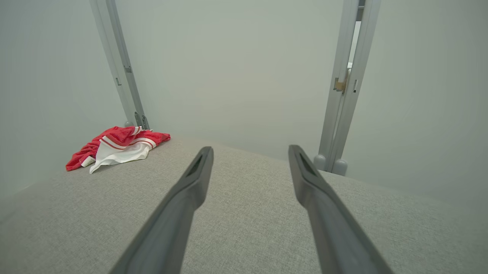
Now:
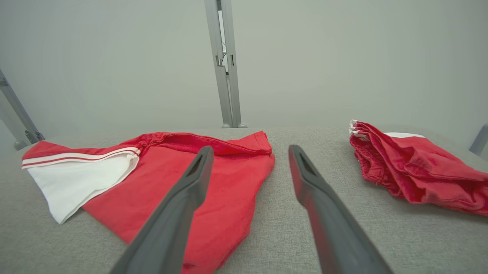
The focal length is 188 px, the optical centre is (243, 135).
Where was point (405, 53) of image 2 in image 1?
out of view
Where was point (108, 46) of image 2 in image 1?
[220, 51]
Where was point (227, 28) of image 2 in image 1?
[361, 48]
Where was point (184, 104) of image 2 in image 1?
[279, 122]
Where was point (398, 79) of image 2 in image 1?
out of view
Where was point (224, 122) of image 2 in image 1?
[319, 153]
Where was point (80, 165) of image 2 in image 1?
hidden
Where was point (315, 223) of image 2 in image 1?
on the gripper
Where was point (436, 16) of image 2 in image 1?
out of view
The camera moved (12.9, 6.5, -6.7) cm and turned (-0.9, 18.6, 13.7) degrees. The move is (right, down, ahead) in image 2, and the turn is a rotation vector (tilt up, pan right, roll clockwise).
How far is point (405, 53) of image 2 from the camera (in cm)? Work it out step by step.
Same point in image 1: out of view, so can't triangulate
Depth ≈ 58.6 cm
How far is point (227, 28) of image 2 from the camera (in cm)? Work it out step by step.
Same point in image 1: (361, 48)
Lens distortion: small
Without the rotation = (361, 48) rotated by (0.9, -18.6, -13.7) degrees = (269, 39)
Shift in x = 269 - 227 = 42 px
Pixels from centre = 269 - 243 = 26 px
Depth = (focal length * move right - pixels from centre * move ahead) / shift = (188 * 12.9 - 26 * (-6.7)) / 42 = (2425.2 - (-174.2)) / 42 = 2599.4 / 42 = 61.9 cm
